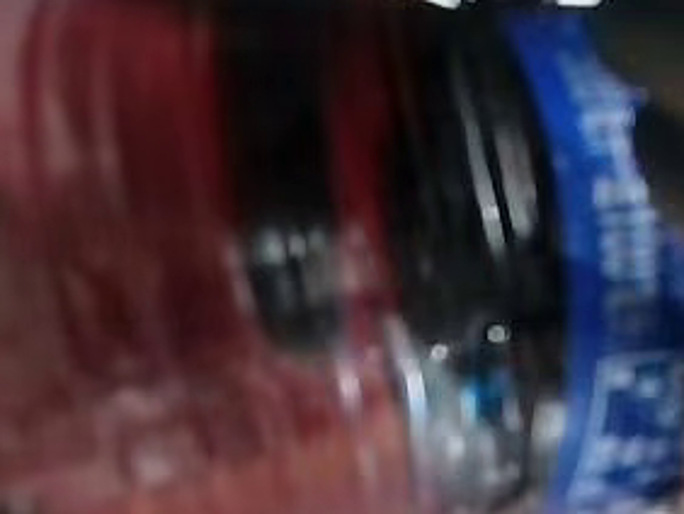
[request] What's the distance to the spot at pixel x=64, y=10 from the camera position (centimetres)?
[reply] 8.4 centimetres.
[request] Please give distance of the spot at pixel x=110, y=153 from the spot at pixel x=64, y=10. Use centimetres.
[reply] 1.6 centimetres.
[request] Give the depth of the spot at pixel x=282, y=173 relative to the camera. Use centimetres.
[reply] 7.7 centimetres.
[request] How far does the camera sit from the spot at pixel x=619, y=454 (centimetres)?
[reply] 7.9 centimetres.
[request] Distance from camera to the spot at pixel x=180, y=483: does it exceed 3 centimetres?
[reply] Yep.
